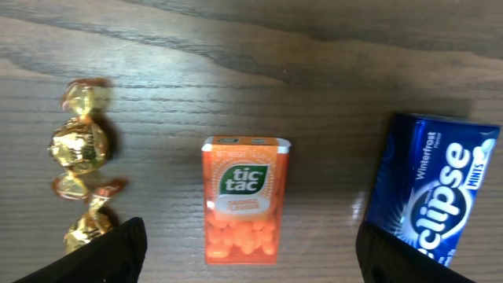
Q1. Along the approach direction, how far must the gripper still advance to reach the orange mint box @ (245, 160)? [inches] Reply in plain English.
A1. About 1.0 in, forward only.

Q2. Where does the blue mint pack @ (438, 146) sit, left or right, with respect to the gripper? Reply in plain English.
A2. Right for the blue mint pack @ (438, 146).

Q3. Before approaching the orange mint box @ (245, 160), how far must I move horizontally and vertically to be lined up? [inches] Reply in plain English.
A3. Jog 0.1 in to the left and 0.7 in up.

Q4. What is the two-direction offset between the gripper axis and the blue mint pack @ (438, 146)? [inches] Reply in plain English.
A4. The in-plane displacement from the gripper axis to the blue mint pack @ (438, 146) amounts to 3.1 in to the right and 1.0 in up.

